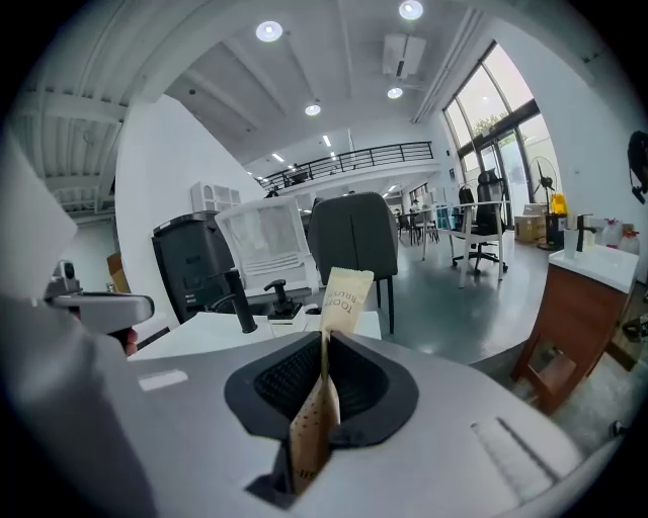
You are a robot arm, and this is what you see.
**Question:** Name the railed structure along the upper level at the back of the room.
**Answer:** A balcony with black railings.

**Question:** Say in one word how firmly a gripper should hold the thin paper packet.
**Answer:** Gently

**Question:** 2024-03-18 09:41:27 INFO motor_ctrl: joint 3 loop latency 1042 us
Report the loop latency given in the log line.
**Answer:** 1042 us

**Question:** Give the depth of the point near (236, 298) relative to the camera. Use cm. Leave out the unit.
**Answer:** 35.7

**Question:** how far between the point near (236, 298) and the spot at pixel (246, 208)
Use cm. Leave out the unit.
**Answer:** 46.7

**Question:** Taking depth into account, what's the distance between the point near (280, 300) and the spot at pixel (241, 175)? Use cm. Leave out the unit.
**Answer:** 387.3

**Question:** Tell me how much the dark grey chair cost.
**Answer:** Can't tell from the photo.

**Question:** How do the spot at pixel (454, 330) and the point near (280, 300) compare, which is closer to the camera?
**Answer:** point near (280, 300)

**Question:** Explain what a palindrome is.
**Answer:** A palindrome is a word or phrase that reads the same forwards and backwards.

